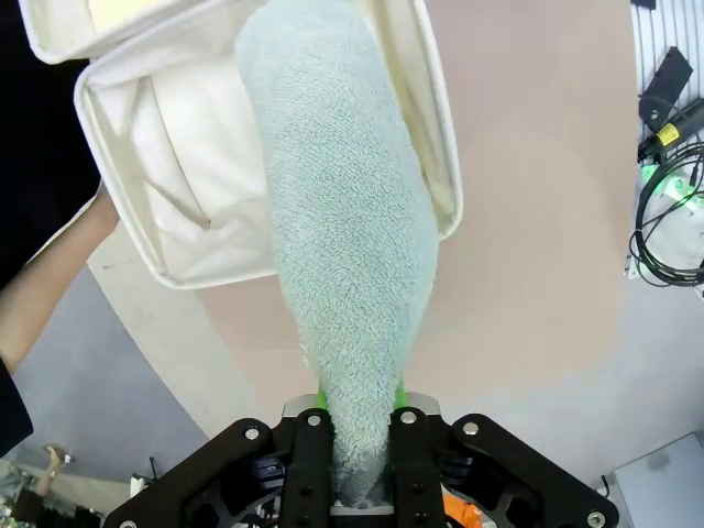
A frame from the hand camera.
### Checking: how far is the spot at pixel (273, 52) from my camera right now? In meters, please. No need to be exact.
I'd say 0.16 meters.

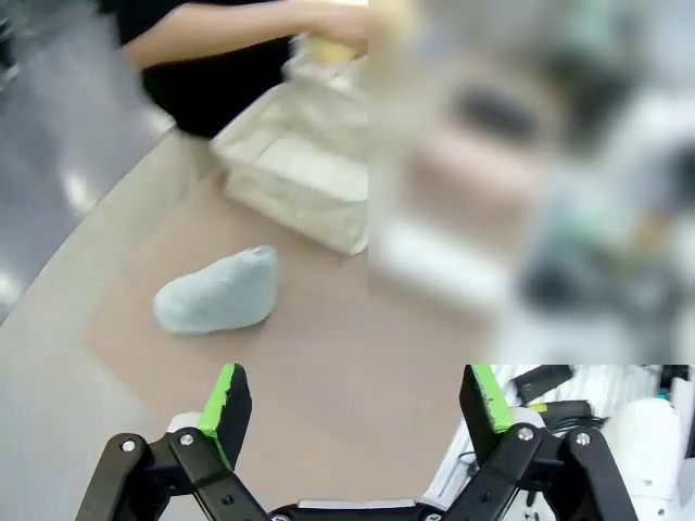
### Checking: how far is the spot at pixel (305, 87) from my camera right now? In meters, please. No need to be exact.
I'd say 0.69 meters.

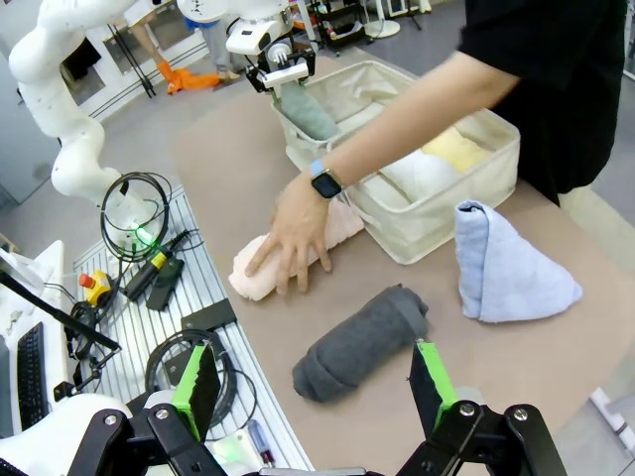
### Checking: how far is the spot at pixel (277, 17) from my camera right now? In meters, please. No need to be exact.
I'd say 0.55 meters.

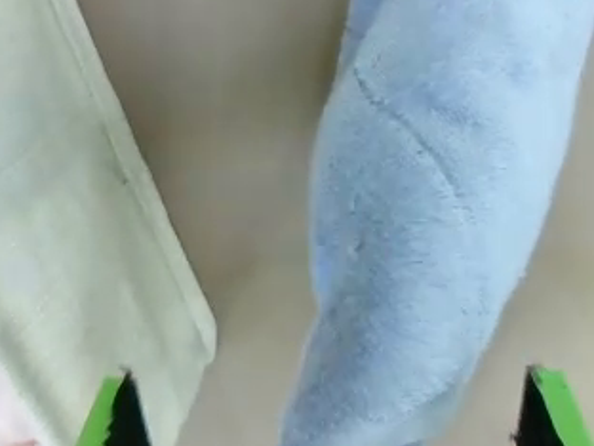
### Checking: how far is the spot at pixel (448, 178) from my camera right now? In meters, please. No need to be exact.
I'd say 0.16 meters.

